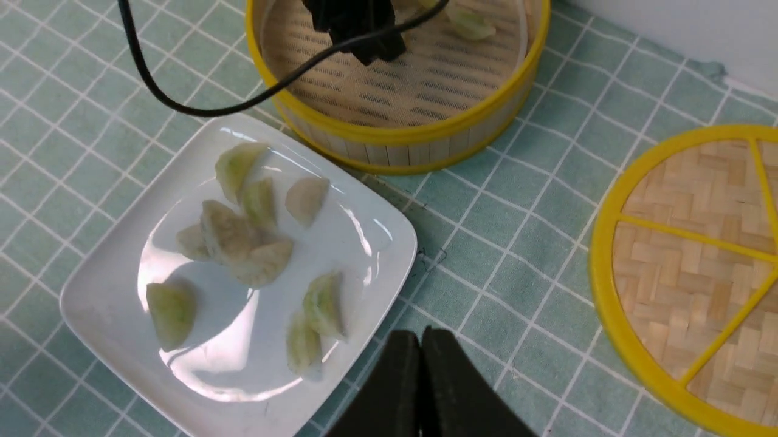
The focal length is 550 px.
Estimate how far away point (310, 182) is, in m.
0.48
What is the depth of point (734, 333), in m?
0.41
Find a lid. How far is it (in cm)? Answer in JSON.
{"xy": [698, 255], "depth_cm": 42.6}
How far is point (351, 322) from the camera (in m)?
0.45
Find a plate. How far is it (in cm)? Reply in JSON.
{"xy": [377, 243], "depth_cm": 46.8}
